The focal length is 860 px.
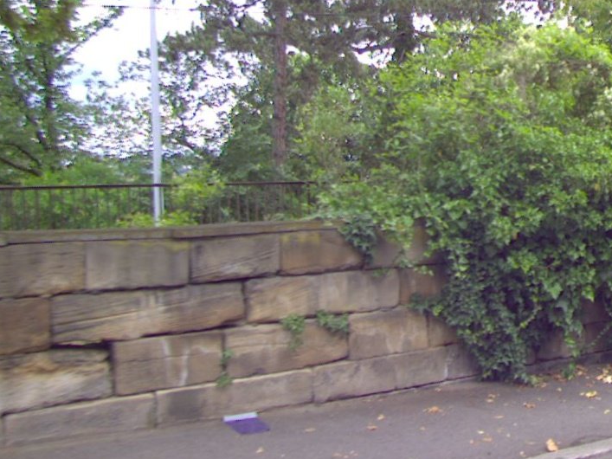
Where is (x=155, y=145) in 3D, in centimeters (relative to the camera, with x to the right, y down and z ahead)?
(-390, -216, 2392)

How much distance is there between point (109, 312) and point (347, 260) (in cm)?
153

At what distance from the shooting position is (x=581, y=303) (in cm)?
642

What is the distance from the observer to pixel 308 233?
550 centimetres

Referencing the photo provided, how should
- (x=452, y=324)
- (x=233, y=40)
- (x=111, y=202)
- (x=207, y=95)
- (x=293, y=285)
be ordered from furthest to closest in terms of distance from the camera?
(x=207, y=95) → (x=233, y=40) → (x=111, y=202) → (x=452, y=324) → (x=293, y=285)

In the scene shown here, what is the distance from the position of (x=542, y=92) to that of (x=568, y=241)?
4.07 ft

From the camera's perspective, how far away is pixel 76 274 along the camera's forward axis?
15.9 feet

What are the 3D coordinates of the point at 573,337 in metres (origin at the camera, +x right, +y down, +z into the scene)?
(2.12, 0.84, 6.63)

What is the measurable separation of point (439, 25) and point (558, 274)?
7.82ft

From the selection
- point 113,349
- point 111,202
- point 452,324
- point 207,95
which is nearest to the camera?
point 113,349

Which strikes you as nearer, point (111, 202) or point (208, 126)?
point (111, 202)

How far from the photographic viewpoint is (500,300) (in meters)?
6.03

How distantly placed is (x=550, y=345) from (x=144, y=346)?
320 centimetres

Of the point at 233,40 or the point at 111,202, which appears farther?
the point at 233,40

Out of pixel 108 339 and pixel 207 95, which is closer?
pixel 108 339

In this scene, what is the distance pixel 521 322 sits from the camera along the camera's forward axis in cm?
613

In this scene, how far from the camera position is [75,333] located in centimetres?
484

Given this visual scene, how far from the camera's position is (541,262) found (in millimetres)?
6080

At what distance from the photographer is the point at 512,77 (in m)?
6.75

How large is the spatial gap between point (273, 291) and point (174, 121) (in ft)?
72.0

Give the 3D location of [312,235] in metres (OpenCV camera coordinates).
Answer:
(0.05, 0.04, 5.53)

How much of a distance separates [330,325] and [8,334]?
187 cm

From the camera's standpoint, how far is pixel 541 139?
6129mm
